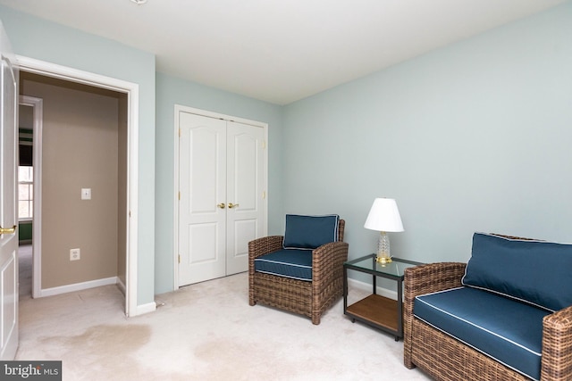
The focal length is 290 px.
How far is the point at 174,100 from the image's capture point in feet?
10.6

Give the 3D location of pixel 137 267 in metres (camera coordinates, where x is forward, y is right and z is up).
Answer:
(2.59, -1.33, -0.69)

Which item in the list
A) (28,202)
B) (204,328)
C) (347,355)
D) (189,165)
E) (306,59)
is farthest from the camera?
(28,202)

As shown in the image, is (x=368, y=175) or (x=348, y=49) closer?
(x=348, y=49)

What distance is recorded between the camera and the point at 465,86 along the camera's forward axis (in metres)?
2.42

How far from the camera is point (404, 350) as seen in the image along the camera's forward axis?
185cm

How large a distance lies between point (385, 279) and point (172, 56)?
3046 mm

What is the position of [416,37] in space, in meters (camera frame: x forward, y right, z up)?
(2.38, 1.07, 1.26)

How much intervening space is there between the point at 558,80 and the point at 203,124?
322cm

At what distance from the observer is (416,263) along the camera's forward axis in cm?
236

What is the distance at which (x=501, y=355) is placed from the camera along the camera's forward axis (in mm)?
1318

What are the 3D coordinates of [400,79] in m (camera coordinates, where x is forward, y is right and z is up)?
(2.87, 1.14, 1.10)

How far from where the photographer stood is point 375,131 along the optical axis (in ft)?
10.2

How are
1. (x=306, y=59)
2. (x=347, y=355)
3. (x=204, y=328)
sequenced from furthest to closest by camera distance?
(x=306, y=59)
(x=204, y=328)
(x=347, y=355)

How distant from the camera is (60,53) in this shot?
2219mm

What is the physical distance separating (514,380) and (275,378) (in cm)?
119

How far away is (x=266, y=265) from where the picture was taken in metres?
2.70

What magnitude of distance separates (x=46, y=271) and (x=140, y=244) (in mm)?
1350

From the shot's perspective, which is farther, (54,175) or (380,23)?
(54,175)

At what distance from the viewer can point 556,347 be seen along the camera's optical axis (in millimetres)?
1149

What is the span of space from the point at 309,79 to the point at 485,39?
1.66 metres

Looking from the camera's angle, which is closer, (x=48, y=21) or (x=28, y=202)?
(x=48, y=21)

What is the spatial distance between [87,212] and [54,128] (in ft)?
3.20
